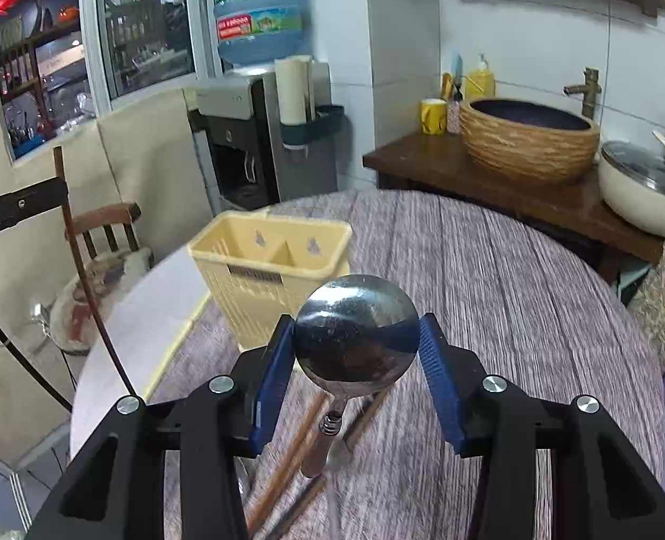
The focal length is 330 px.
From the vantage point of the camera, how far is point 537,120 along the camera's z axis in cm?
73.2

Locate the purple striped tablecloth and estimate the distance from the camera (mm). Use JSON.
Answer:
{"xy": [505, 321], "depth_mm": 364}

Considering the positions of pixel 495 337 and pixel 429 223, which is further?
pixel 429 223

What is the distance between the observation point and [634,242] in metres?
0.442

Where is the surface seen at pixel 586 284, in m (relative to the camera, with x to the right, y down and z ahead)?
(0.376, 0.031, 0.382)

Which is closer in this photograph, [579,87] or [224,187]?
[579,87]

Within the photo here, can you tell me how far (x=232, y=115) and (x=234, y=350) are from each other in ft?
2.155

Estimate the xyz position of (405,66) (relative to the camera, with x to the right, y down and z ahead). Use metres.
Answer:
(0.210, -0.600, 0.822)

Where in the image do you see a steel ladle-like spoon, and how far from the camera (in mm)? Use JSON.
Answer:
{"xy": [357, 339], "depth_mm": 113}

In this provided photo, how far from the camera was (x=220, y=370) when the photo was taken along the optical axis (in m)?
0.357

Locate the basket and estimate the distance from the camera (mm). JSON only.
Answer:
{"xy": [266, 279], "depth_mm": 265}

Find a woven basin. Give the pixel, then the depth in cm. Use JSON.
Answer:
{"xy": [529, 140], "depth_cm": 54.0}

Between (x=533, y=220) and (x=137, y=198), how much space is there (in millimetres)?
1092

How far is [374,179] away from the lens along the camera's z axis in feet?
3.116

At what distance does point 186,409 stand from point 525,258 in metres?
0.505

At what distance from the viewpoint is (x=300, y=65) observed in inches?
25.59

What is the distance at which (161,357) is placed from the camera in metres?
0.375

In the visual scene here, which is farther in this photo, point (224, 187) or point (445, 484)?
point (224, 187)

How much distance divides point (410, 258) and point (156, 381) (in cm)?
39.0

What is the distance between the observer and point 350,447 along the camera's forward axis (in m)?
0.275

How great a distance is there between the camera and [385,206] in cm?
60.2
